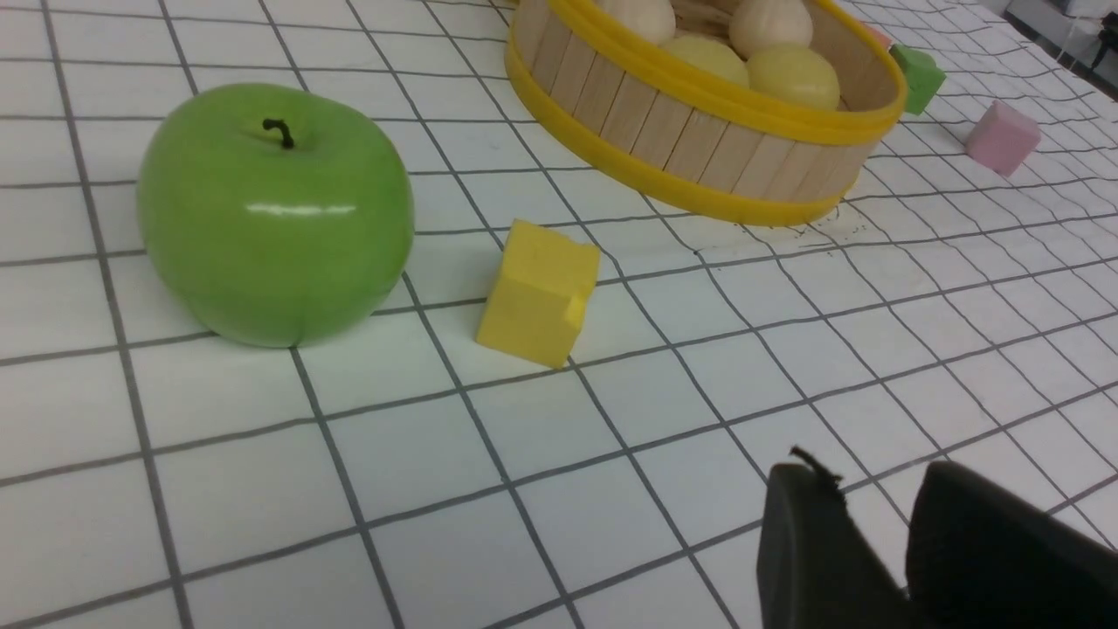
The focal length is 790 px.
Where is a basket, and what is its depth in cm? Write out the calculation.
Pixel: (739, 155)
Opposite edges: (531, 112), (900, 112)
Size in pixels = 900 - 531 = 369 px
Physical size ≈ 18.8 cm
Depth = focal length × physical size / size in pixels = 790 × 18.8 / 369 = 40.2 cm
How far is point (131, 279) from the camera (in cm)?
25.2
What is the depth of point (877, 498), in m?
0.296
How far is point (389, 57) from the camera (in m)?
0.398
